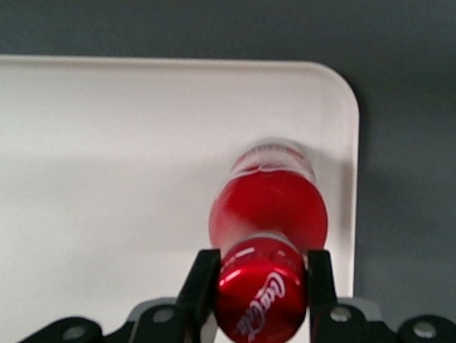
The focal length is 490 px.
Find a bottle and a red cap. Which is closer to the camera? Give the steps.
Bottle: pixel (270, 211), depth ≈ 17.3 cm
Red cap: pixel (261, 304), depth ≈ 12.7 cm
Comparison: 12.7 < 17.3
Closer to the camera: red cap
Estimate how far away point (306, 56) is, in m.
0.32
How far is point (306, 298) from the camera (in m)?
0.13
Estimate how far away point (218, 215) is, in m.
0.18
